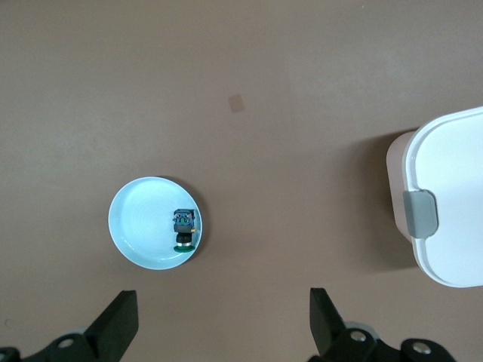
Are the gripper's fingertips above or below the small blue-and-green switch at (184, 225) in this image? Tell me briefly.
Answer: In the image, the gripper's fingertips are below the small blue-and-green switch at (184, 225).
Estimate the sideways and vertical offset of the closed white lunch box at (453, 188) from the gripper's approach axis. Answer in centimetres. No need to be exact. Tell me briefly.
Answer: Move 28 centimetres right and 4 centimetres up.
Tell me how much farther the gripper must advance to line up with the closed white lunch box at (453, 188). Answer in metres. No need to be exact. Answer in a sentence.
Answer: The approach depth from the fingertips to the closed white lunch box at (453, 188) is about 0.21 metres.
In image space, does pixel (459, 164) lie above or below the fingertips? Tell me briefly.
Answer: In the photo, pixel (459, 164) is above the fingertips.
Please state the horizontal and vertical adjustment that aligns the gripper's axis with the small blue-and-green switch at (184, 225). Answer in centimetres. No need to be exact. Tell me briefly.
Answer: Go 10 centimetres left and 5 centimetres down.
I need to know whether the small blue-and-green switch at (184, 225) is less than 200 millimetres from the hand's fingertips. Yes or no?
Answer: no
